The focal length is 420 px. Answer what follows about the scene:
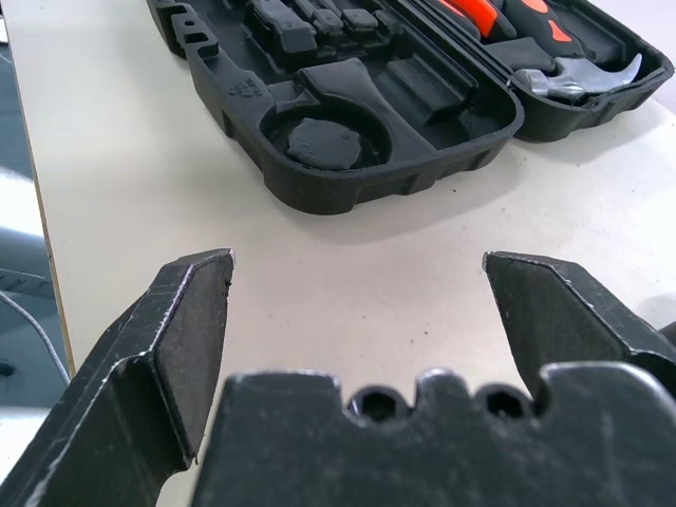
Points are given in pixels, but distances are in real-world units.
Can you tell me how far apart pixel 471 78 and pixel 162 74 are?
0.17m

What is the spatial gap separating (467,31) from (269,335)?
22.2 centimetres

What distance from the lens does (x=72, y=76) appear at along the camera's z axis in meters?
0.21

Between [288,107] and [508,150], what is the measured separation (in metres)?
0.12

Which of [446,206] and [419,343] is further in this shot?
[446,206]

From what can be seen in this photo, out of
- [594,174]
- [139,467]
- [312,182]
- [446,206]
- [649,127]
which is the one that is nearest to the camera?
[139,467]

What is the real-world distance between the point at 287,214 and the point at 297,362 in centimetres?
6.5

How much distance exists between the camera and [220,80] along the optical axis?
0.20 metres

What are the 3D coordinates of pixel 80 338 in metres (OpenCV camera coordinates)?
(-0.081, 0.028, 0.132)

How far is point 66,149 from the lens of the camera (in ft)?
0.59

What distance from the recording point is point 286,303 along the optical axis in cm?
15.2

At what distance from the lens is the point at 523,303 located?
0.287 ft

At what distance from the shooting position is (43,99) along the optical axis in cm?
19.6

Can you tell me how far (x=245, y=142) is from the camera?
0.19 metres

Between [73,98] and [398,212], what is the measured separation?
0.17 m

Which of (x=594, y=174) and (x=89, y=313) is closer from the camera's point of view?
(x=89, y=313)

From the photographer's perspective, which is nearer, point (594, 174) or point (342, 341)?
point (342, 341)

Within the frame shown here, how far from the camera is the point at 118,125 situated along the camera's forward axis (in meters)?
0.19

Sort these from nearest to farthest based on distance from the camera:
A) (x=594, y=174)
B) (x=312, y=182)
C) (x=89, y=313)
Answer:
1. (x=89, y=313)
2. (x=312, y=182)
3. (x=594, y=174)

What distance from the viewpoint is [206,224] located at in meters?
0.17

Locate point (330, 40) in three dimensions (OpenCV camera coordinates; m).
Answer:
(-0.002, -0.121, 0.241)

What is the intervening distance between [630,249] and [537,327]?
0.16 meters

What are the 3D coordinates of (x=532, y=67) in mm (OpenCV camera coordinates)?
(122, -112, 254)
